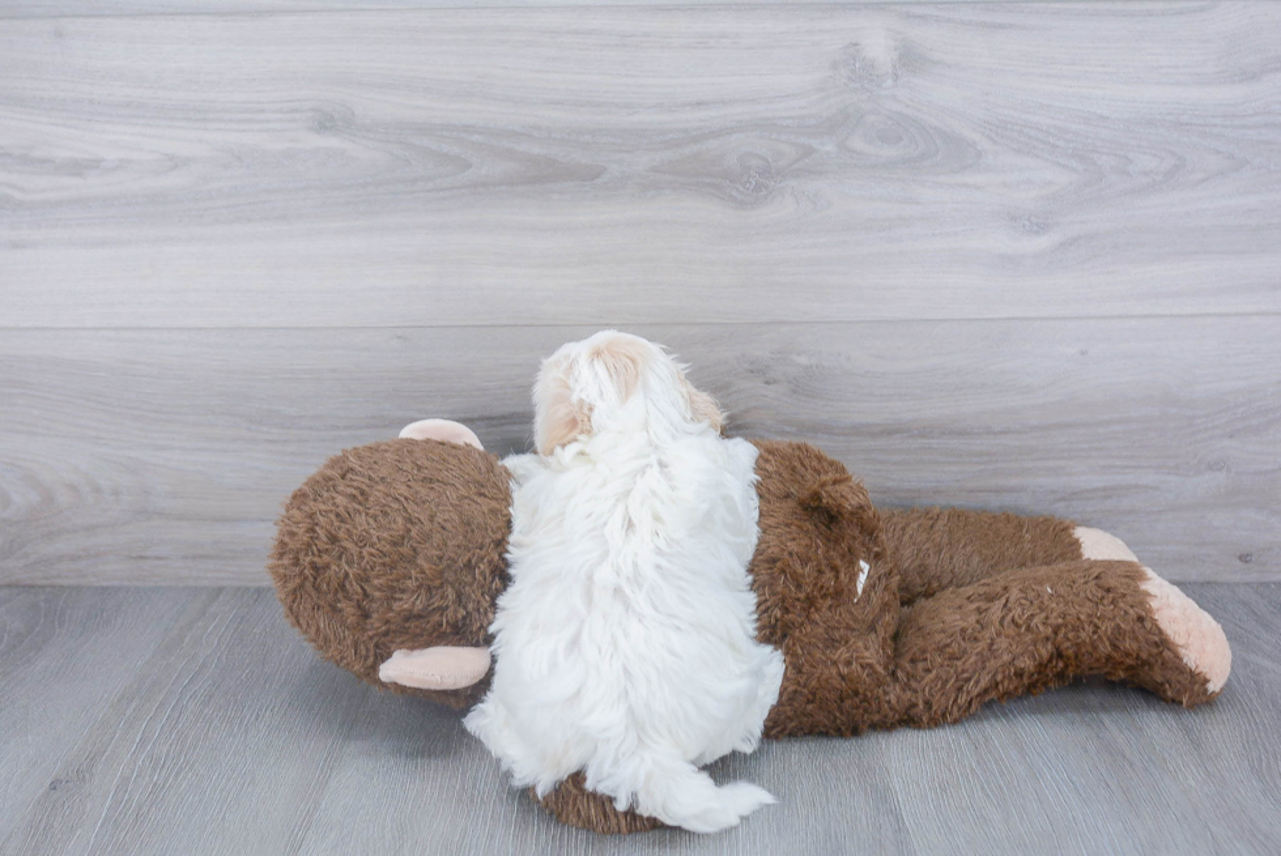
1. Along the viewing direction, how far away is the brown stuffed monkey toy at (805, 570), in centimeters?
76.9 cm
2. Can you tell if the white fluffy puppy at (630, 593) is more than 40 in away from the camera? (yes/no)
no
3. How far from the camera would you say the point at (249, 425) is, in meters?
0.940 m
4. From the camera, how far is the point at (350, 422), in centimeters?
93.2 cm
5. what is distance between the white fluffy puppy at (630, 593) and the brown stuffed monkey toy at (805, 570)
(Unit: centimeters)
11.6 cm
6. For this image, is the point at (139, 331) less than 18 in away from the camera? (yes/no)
no
